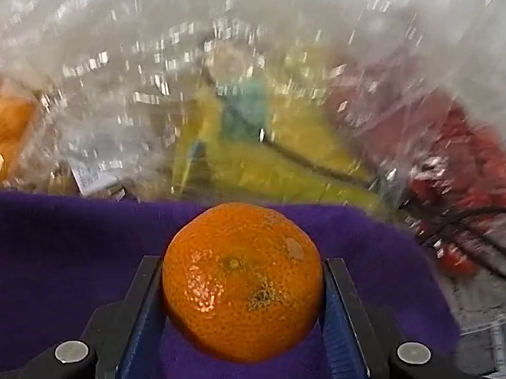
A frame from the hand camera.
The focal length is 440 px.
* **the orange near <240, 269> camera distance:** 100 mm
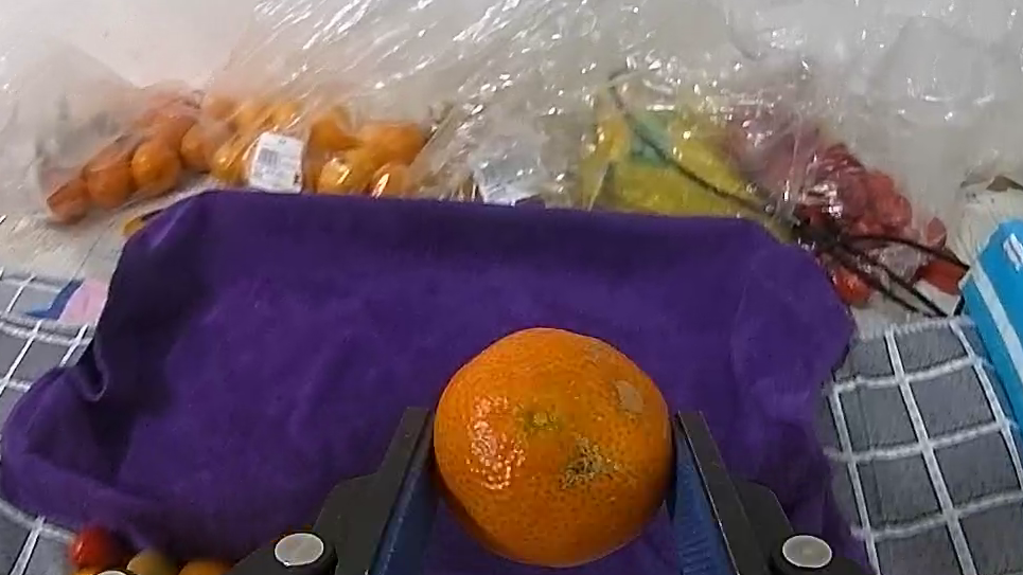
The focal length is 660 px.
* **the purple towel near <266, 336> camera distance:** 315 mm
